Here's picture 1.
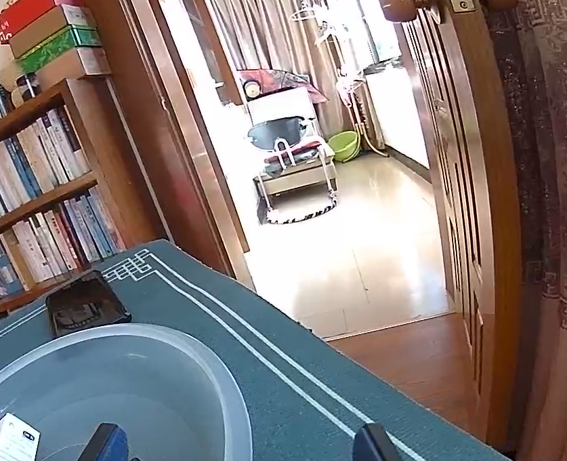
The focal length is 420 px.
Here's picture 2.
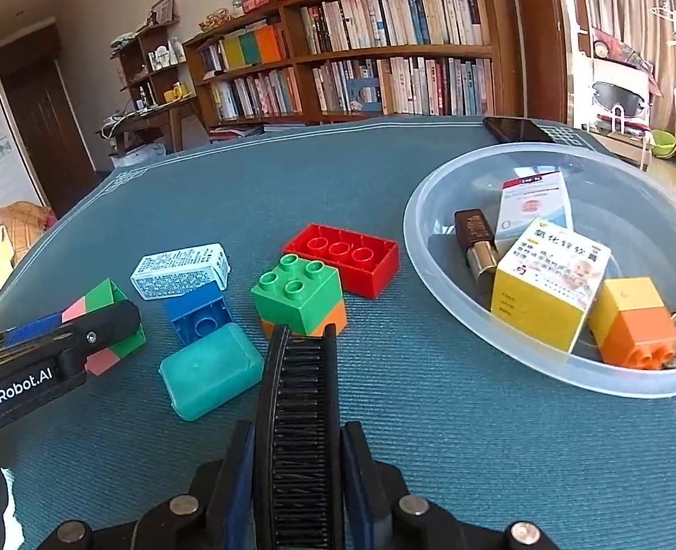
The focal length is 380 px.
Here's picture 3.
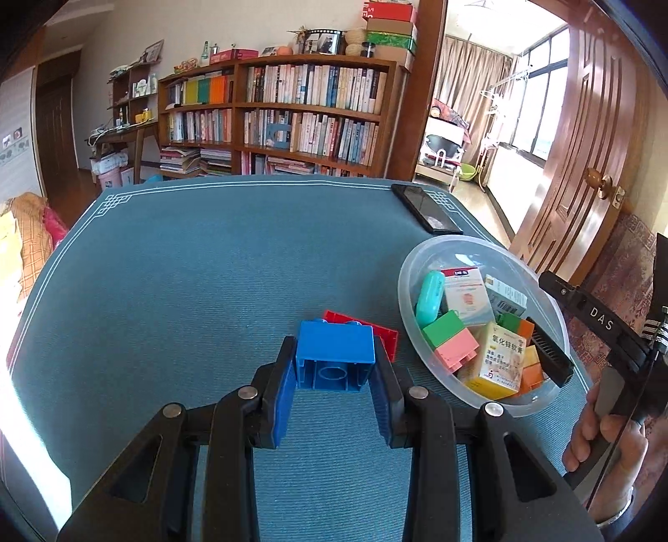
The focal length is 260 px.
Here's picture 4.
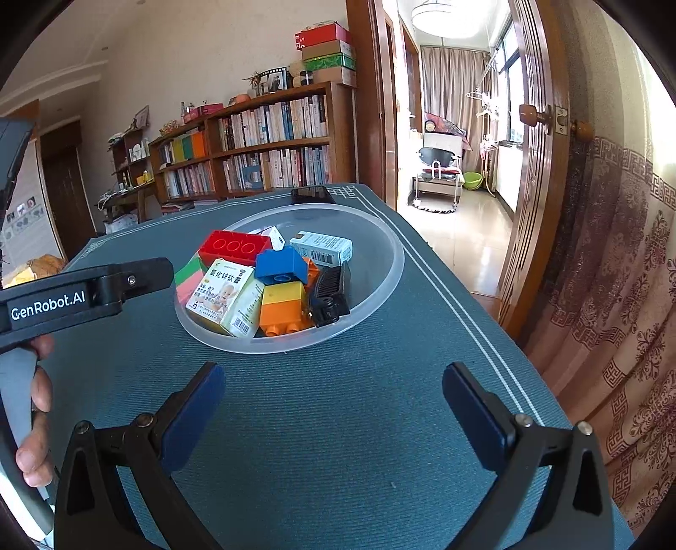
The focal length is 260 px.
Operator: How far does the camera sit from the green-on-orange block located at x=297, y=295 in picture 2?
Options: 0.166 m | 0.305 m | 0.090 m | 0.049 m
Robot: 0.166 m
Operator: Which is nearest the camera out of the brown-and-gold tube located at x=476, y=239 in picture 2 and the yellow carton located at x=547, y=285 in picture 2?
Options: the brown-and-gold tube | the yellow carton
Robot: the yellow carton
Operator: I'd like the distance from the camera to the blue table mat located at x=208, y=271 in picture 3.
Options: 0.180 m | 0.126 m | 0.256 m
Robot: 0.256 m
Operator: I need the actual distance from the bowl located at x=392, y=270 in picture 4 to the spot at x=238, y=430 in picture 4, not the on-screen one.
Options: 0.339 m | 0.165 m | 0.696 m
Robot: 0.165 m
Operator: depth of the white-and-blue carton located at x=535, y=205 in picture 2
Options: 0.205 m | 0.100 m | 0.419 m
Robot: 0.205 m
